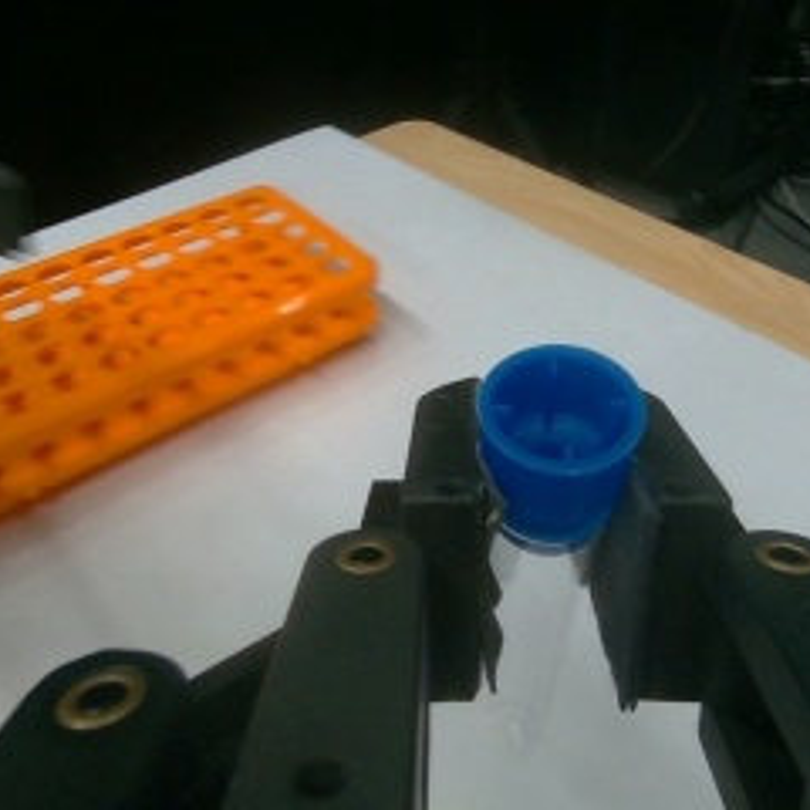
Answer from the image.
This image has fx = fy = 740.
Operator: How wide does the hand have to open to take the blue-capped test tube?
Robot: 0.7 inches
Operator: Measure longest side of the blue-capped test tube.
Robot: 1.0 inches
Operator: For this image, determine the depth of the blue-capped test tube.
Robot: 3.5 inches
